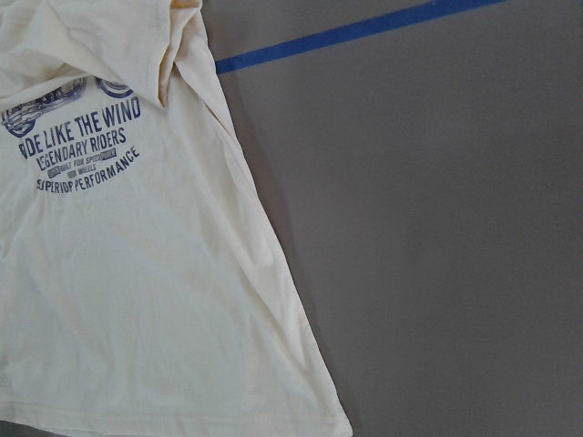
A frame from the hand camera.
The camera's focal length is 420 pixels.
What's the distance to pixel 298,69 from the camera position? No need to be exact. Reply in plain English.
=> 11 inches, roughly.
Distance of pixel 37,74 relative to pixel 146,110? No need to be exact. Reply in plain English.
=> Looks like 5 inches.
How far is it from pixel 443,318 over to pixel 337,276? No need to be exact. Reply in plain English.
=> About 3 inches apart.
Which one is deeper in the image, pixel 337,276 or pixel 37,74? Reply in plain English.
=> Pixel 37,74, by depth.
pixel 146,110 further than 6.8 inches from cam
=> yes
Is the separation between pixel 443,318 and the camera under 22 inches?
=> yes
